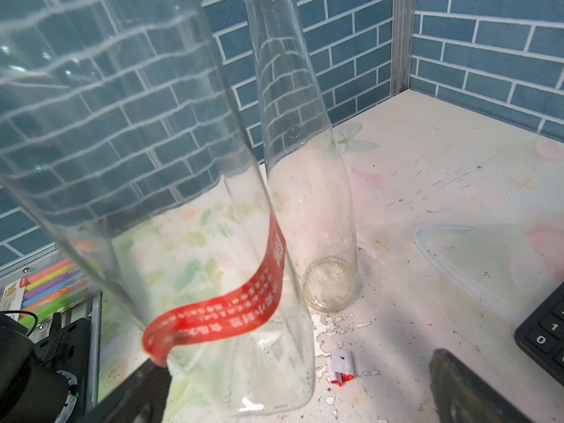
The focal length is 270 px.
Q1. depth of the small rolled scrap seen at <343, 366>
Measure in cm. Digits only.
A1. 26.6

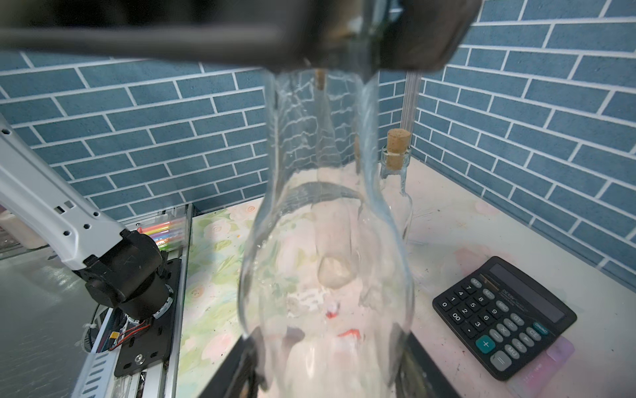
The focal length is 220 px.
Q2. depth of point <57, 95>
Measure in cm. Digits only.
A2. 43.1

